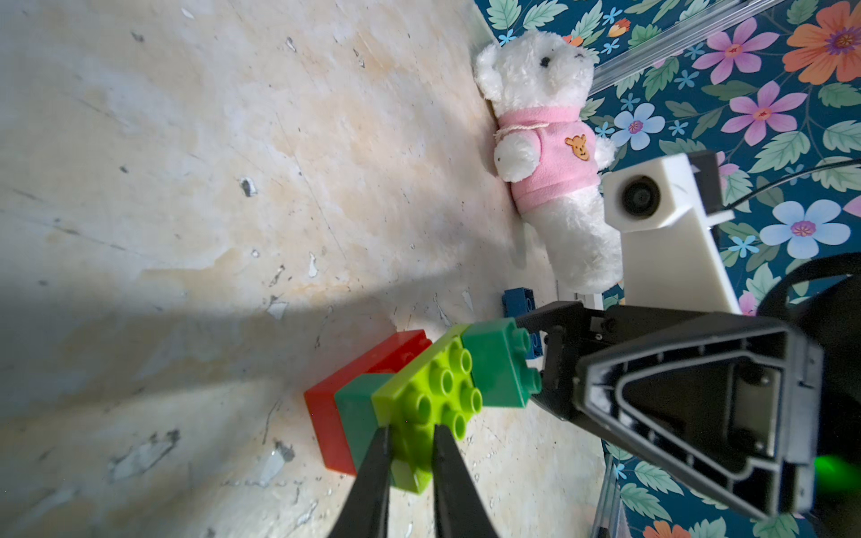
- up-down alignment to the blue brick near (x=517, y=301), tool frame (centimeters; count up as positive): -6.0
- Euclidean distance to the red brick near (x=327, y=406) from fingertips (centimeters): 3.4
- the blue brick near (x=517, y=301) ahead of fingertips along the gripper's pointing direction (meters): 0.172
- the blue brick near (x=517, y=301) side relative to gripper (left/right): right
